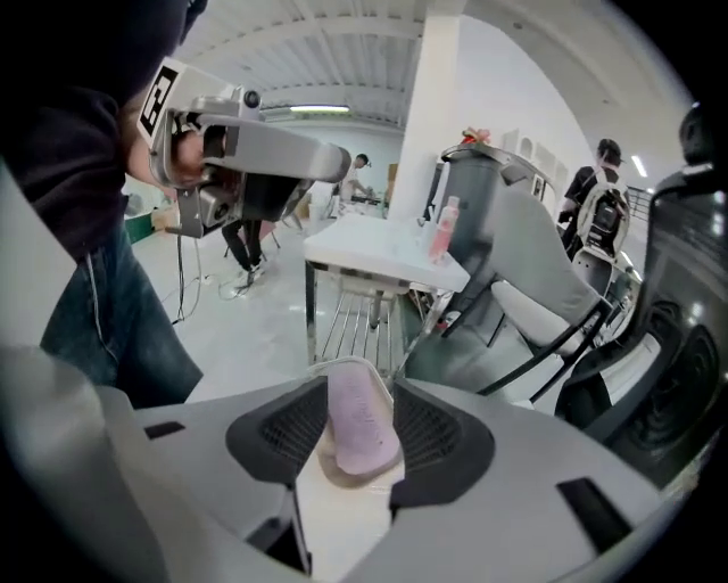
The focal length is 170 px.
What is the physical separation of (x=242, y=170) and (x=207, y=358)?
1205 mm

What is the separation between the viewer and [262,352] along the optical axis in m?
0.937

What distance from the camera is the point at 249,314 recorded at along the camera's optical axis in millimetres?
1143

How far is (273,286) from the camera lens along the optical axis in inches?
57.62

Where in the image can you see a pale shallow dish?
(339, 477)

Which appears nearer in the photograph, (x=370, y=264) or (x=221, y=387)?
(x=370, y=264)

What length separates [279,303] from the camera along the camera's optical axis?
1.301 m

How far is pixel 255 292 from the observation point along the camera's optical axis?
1.356 m

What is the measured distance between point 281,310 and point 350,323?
1.794 ft

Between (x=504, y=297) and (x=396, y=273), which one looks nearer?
(x=396, y=273)

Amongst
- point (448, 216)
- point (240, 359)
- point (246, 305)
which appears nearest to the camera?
point (448, 216)

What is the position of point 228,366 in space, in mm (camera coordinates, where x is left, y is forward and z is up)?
(763, 807, -406)

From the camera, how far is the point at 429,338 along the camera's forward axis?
90.5 cm

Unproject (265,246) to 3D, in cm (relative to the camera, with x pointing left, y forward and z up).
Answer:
(128.8, 212.2, 67.0)

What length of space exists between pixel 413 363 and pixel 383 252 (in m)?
0.556

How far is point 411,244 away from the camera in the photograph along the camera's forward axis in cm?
63.7

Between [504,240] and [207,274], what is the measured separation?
225.5cm

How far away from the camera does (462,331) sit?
991 mm
